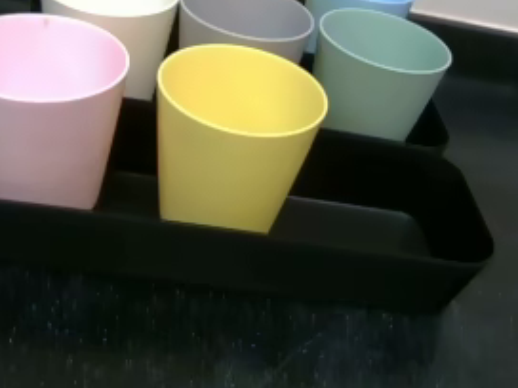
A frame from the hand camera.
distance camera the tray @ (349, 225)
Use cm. Roughly 34.6 centimetres.
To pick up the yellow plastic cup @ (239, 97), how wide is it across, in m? Roughly 0.065 metres.
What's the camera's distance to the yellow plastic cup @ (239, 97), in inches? Roughly 12.3 inches.
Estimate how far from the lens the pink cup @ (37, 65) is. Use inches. Roughly 11.7 inches.
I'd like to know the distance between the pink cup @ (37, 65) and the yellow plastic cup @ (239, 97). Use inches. Roughly 3.9 inches.
